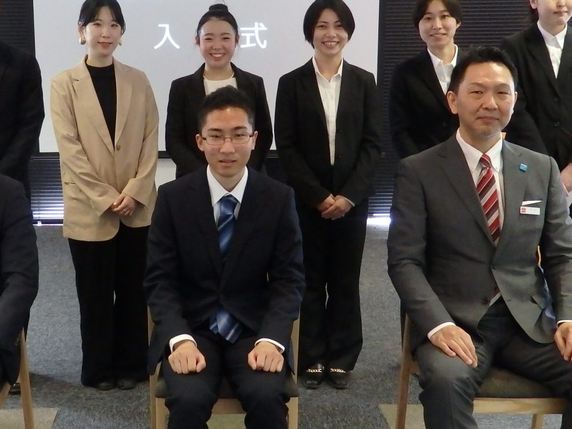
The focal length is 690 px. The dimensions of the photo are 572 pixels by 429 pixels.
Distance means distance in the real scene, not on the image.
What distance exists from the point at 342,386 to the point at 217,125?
4.69ft

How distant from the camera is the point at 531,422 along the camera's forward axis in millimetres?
2538

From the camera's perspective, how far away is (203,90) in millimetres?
2748

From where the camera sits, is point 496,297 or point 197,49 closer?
point 496,297

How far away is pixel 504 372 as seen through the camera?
2.01 metres

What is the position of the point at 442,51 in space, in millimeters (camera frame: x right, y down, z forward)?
(629, -666, 2896)

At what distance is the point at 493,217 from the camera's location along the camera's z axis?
6.85 ft

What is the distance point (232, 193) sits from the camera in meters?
2.05

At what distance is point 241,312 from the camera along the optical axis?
6.58ft

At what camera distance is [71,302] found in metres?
3.83

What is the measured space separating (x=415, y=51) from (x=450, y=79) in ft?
11.3

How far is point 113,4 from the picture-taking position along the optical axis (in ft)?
8.58

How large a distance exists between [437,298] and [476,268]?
0.15 metres

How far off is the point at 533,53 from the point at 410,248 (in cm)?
154

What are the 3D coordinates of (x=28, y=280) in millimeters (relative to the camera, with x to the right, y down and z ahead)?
(-747, 193, 1924)

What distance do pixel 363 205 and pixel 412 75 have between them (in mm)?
576

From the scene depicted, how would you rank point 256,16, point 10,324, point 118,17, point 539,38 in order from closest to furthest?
point 10,324, point 118,17, point 539,38, point 256,16

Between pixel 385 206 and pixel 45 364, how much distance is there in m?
3.52

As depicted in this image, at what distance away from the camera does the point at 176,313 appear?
196cm

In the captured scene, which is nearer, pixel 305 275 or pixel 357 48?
pixel 305 275

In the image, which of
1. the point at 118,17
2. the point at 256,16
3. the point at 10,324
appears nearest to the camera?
the point at 10,324

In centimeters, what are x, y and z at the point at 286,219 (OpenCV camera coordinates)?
(0, 1, 206)

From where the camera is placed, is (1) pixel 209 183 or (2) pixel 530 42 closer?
(1) pixel 209 183
